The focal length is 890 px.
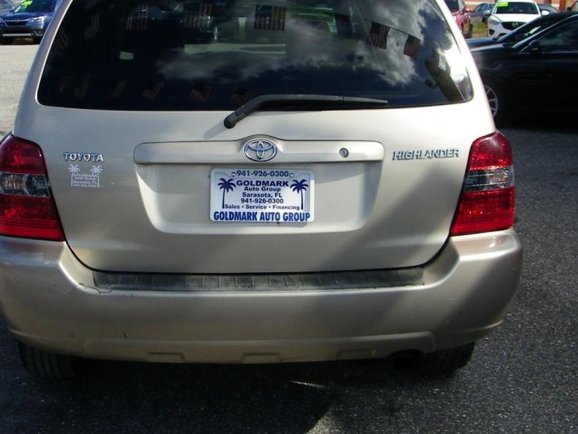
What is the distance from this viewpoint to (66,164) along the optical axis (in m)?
2.98

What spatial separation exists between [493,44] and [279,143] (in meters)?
9.97

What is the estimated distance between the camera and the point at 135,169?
2958 mm

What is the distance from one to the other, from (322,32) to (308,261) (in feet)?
2.69

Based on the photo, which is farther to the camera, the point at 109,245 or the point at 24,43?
the point at 24,43

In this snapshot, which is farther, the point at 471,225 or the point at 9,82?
the point at 9,82

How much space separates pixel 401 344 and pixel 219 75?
1.13 meters

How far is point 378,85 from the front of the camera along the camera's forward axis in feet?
10.2

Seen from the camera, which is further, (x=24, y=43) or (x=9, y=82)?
(x=24, y=43)

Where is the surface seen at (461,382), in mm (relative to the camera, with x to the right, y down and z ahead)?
(747, 716, 3972)

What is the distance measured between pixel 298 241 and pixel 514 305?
7.41 feet

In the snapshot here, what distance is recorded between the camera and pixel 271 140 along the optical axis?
2.98 metres

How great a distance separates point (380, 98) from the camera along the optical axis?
3.09 metres

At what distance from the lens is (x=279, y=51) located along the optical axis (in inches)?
124

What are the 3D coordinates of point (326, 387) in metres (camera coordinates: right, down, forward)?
(0.16, 0.74, 3.91)

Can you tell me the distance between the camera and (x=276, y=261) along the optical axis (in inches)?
121

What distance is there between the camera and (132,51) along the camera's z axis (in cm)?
311

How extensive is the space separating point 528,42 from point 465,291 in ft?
28.3

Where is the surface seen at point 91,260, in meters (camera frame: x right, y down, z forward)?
(-0.68, 0.15, 3.04)

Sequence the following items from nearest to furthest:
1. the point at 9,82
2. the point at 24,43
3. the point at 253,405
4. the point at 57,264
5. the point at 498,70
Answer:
the point at 57,264
the point at 253,405
the point at 498,70
the point at 9,82
the point at 24,43

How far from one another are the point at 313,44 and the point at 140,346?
1.22 meters

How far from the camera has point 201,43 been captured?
3.14 metres

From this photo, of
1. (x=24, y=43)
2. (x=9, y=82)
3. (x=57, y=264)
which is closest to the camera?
(x=57, y=264)
